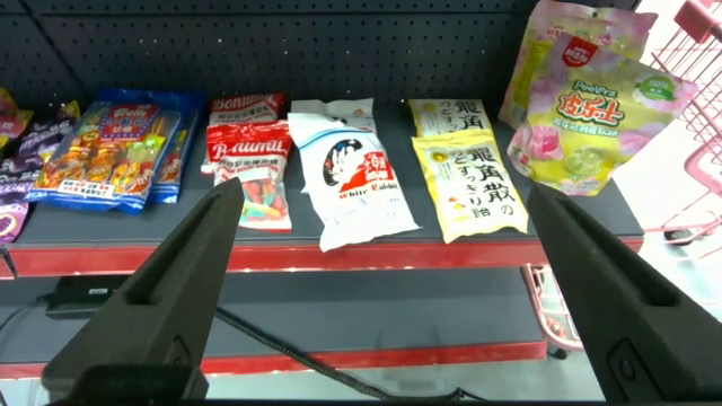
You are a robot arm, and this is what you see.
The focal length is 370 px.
In camera coordinates, the spot at x=226, y=60 has a depth of 0.584 metres.
Relative to the camera, the spot at x=27, y=247 sits at a depth of 0.474 metres.
The estimated depth of the spot at x=623, y=310 from the camera is 0.081 metres.
Along the camera's viewing axis, the spot at x=275, y=256 is 0.487 metres out.
